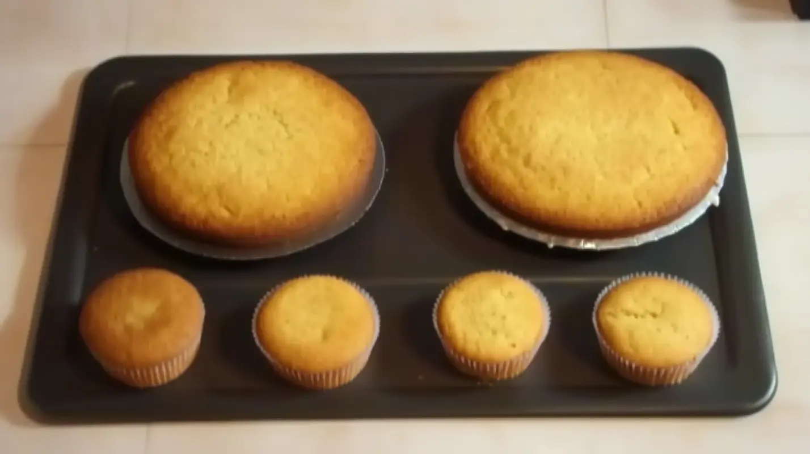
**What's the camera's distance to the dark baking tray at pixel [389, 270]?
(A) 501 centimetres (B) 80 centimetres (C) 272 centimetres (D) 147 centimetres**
B

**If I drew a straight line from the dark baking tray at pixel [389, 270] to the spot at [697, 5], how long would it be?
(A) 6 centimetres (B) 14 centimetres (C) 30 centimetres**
C

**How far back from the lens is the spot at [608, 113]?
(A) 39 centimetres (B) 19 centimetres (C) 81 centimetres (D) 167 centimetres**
C

